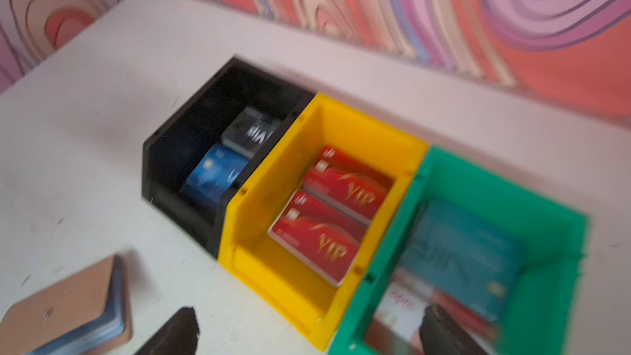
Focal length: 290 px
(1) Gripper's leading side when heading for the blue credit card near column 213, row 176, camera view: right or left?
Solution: left
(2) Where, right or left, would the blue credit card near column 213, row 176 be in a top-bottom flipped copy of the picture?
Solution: left
